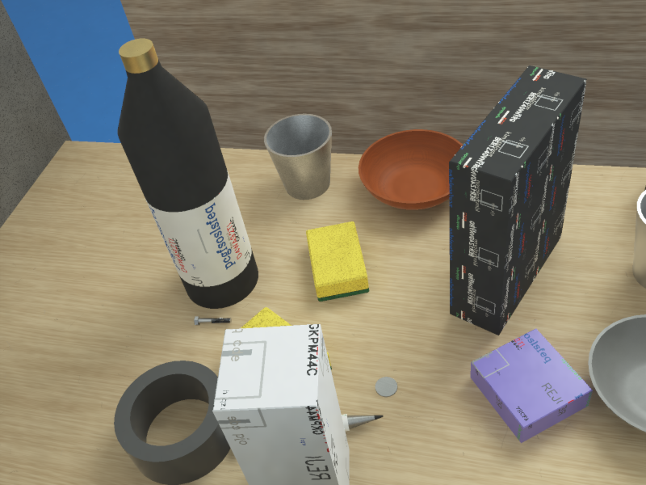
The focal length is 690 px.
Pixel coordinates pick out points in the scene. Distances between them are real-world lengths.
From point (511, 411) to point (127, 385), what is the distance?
0.395 metres

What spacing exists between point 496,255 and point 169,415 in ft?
1.186

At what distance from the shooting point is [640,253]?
27.64 inches

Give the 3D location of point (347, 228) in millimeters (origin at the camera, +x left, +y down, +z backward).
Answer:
(-29, -17, -810)

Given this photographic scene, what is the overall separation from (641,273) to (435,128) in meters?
0.600

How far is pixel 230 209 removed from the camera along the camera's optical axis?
716mm

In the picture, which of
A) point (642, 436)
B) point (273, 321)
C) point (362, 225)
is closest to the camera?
point (642, 436)

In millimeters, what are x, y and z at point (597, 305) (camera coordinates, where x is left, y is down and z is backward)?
(-287, 66, -723)

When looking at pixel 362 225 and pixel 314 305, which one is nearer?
pixel 314 305

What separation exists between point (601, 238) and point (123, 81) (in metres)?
1.949

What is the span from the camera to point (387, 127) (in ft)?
4.197

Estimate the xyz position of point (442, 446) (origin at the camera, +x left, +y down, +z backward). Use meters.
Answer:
(-0.110, 0.189, -0.640)

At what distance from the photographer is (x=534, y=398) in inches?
24.75

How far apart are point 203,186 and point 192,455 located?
250 millimetres

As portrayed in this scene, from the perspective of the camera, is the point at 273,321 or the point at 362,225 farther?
the point at 362,225

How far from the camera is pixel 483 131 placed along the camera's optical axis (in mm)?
607

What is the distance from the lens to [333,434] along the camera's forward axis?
54.1 cm

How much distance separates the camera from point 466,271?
26.52 inches

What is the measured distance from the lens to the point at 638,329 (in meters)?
0.670

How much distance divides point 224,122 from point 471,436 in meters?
0.898

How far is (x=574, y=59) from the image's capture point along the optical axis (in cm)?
109.3

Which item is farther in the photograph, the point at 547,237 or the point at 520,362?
the point at 547,237

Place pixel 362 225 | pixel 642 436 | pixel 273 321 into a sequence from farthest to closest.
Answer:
1. pixel 362 225
2. pixel 273 321
3. pixel 642 436
